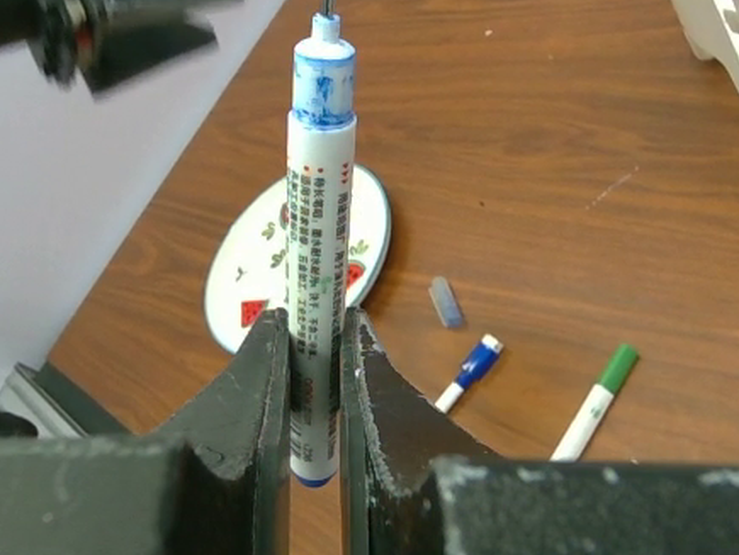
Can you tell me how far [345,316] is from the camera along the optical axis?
138 millimetres

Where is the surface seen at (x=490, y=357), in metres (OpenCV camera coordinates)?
(0.080, 0.053, 0.459)

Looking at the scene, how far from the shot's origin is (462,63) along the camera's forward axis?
641 mm

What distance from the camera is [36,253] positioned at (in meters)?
0.792

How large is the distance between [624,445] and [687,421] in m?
0.036

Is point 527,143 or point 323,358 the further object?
point 527,143

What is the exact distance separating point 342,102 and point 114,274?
0.768 meters

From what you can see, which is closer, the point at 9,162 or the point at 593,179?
the point at 593,179

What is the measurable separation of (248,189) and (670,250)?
1.470ft

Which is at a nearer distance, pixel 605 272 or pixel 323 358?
pixel 323 358

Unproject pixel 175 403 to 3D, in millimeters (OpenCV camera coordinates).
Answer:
(-183, 118, 624)

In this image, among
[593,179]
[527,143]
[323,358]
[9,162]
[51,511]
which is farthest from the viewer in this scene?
[9,162]

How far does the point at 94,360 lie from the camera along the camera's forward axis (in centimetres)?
73.5

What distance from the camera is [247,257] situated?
25.83 inches

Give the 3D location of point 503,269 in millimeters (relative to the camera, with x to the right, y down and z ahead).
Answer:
(98, -7, 498)

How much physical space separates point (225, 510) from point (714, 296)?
0.420m

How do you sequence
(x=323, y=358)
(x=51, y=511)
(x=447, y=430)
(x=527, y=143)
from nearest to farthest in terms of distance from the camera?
(x=51, y=511) → (x=447, y=430) → (x=323, y=358) → (x=527, y=143)

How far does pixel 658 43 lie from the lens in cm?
52.3

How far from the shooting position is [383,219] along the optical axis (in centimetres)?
56.5

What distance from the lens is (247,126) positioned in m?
0.805

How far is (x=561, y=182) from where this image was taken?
0.508 metres

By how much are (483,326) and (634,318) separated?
10.2 cm

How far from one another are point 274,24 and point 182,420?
906 mm
